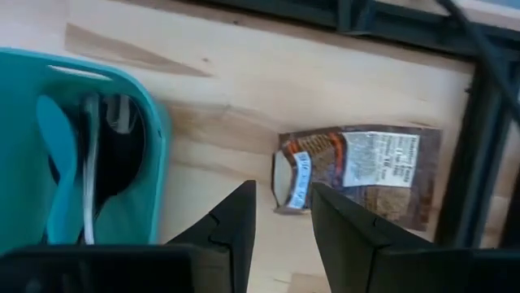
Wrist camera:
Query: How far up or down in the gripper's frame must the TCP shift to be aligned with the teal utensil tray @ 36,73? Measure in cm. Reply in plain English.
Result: In the gripper frame, the vertical correction needed to align with the teal utensil tray @ 36,73 is 4.3 cm up.
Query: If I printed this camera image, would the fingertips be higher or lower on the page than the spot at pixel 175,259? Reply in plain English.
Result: In the camera image, the fingertips appear higher than the spot at pixel 175,259.
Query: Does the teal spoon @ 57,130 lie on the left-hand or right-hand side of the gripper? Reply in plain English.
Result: Going by the photo, left.
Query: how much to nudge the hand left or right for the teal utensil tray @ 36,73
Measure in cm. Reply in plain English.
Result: Roughly 13.6 cm left for the teal utensil tray @ 36,73.
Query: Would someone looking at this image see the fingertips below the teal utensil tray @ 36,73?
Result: Yes.
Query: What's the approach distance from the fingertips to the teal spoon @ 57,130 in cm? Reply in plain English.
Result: I'd say 6.4 cm.
